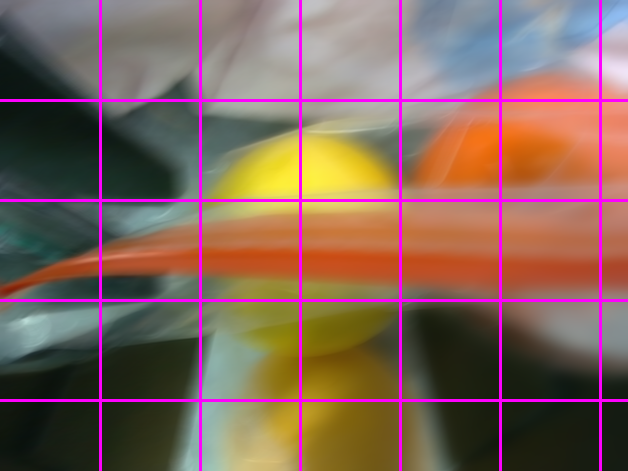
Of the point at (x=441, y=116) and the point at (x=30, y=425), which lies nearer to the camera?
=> point at (x=30, y=425)
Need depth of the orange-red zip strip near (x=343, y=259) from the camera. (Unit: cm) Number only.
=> 7.6
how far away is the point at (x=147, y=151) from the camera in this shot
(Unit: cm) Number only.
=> 11.7
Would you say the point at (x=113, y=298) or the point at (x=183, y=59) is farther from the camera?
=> point at (x=183, y=59)
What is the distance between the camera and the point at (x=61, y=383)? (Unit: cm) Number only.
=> 6.0
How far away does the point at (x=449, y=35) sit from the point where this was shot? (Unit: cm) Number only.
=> 14.8
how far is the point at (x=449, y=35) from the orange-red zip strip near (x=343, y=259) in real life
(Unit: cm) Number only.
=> 11.9
